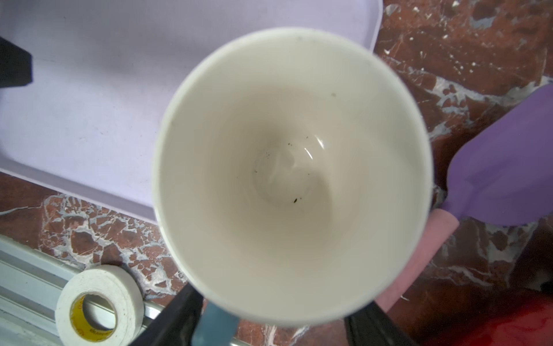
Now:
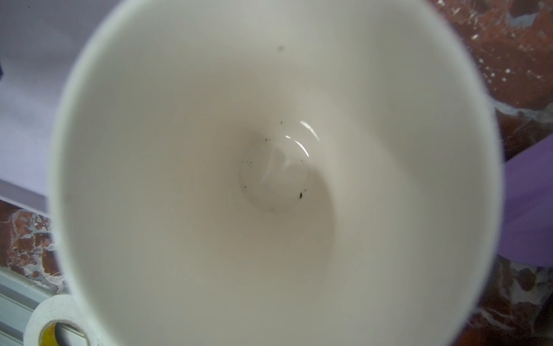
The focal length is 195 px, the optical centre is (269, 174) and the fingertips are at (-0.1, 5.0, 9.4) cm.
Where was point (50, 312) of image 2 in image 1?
[81, 285]
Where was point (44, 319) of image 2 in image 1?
[75, 292]
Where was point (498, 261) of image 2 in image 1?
[474, 225]
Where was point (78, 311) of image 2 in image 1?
[107, 284]
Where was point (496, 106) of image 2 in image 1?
[466, 93]
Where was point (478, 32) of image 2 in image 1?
[447, 33]
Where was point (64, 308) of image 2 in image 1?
[94, 281]
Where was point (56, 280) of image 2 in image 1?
[83, 259]
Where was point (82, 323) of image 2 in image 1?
[110, 294]
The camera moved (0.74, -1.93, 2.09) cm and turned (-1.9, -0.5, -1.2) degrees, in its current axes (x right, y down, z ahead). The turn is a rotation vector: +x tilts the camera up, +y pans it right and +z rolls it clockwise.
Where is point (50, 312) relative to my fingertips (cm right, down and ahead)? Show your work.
Match in image 1: (81, 285)
Lens distortion: small
Corrected for the turn = (81, 285) rotated by (1.9, 0.5, 1.2) degrees = (85, 272)
Parallax in y = 272 - 312 = -40 px
Pixels from centre = 272 - 174 = 98 px
Depth = (focal length * move down - pixels from centre * move ahead) / parallax = (195 * (-1.93) - 98 * 2.09) / (-40) = (-376.35 - 204.82) / (-40) = -581.17 / (-40) = 14.5 cm
Right of the camera: about -16.3 cm
Down from the camera: about 9.6 cm
Offset = (right, down, depth) - fingertips = (-16.3, 9.6, 14.5) - (-0.1, 5.0, 9.4) = (-16.2, 4.6, 5.1) cm
Between the fingers? no
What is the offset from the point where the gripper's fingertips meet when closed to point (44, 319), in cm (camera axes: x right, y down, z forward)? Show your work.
Match in image 1: (75, 292)
Lens distortion: small
Corrected for the turn = (75, 292) rotated by (1.9, 0.5, 1.2) degrees = (80, 278)
Parallax in y = 278 - 319 = -41 px
Pixels from centre = 278 - 174 = 104 px
Depth = (focal length * move down - pixels from centre * move ahead) / parallax = (195 * (-1.93) - 104 * 2.09) / (-41) = (-376.35 - 217.36) / (-41) = -593.71 / (-41) = 14.5 cm
Right of the camera: about -16.8 cm
Down from the camera: about 10.1 cm
Offset = (right, down, depth) - fingertips = (-16.8, 10.1, 14.5) - (-0.1, 5.0, 9.4) = (-16.7, 5.1, 5.1) cm
Between the fingers? no
